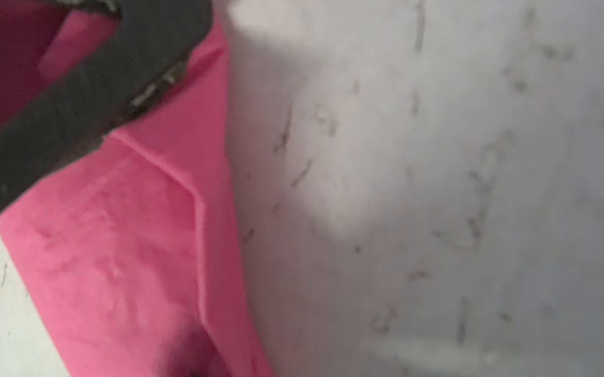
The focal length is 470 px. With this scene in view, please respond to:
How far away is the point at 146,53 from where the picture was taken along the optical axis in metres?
0.070

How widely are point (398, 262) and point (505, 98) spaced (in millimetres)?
28

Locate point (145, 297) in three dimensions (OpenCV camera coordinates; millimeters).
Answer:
(-32, 21, 94)

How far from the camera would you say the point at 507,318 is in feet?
0.257

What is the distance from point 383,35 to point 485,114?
16mm

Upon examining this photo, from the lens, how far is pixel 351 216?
0.273ft

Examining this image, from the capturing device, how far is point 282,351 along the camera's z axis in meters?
0.101

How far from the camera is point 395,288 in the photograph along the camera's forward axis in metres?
0.085

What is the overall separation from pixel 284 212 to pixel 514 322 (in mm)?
36

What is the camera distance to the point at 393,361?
3.53 inches

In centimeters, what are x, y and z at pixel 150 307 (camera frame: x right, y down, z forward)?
(-3.1, 2.3, 9.4)

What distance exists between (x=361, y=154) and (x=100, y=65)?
0.139 ft

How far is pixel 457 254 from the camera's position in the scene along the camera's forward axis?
7.8 cm

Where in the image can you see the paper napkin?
[125,241]

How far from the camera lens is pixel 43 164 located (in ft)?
0.214

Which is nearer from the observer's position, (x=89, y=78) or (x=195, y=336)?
(x=89, y=78)
